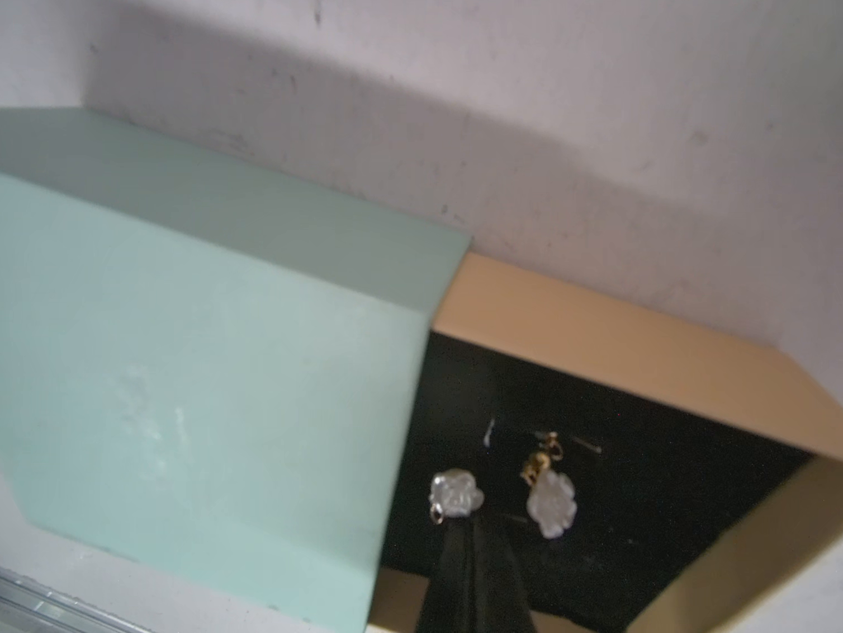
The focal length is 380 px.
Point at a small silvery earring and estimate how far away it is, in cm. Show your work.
Position in the image: (455, 498)
Endpoints: (429, 500), (477, 488)
Apparent size = √((477 - 429)² + (500 - 488)²) = 49 px
True size ≈ 1.2 cm
Distance from the camera = focal length × true size / apparent size = 380 × 1.2 / 49 = 9.3 cm
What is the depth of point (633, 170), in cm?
7.1
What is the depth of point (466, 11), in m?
0.06
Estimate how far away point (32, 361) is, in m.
0.07
